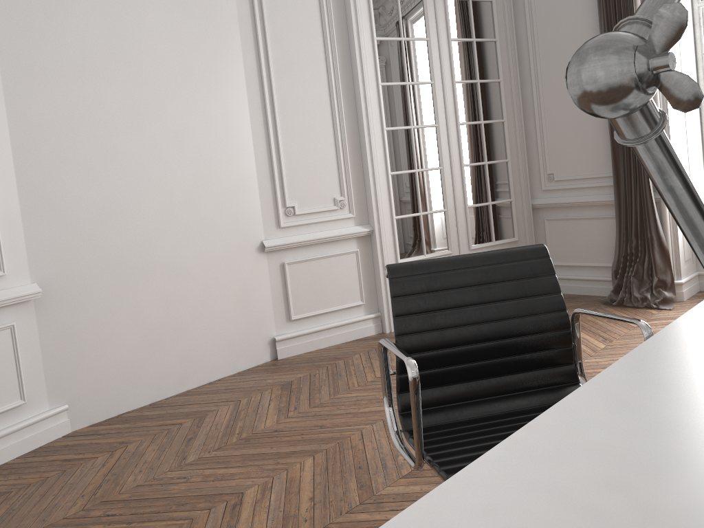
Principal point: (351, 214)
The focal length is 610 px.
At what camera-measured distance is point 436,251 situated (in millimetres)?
4747

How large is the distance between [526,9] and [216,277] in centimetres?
338

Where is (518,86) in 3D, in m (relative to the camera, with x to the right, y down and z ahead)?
(1.40, -1.08, 5.12)

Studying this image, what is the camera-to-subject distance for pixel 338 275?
4383 mm

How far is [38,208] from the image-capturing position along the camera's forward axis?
314cm

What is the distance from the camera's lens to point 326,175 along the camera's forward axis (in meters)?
4.35

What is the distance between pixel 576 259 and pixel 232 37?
10.6ft

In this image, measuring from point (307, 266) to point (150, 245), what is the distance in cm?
113

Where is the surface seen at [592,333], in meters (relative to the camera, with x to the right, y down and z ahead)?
(1.55, 0.77, 3.93)

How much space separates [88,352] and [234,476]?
1.27m

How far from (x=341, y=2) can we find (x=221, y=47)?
3.31 feet

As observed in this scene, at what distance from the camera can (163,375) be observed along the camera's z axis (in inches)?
141

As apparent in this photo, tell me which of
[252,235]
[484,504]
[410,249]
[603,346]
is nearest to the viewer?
[484,504]

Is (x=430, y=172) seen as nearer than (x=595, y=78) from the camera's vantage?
No

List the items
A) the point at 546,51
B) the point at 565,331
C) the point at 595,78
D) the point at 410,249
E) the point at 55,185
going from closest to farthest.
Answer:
1. the point at 595,78
2. the point at 565,331
3. the point at 55,185
4. the point at 410,249
5. the point at 546,51

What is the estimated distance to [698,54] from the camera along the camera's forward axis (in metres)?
4.82

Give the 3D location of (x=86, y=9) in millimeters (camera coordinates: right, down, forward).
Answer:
(-1462, -1133, 3352)

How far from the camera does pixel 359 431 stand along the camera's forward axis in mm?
2820

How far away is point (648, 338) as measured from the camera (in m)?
1.38

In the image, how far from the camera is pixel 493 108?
198 inches

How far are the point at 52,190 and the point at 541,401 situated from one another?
268cm

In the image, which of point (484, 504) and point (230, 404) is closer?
point (484, 504)

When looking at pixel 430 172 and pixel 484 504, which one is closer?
pixel 484 504
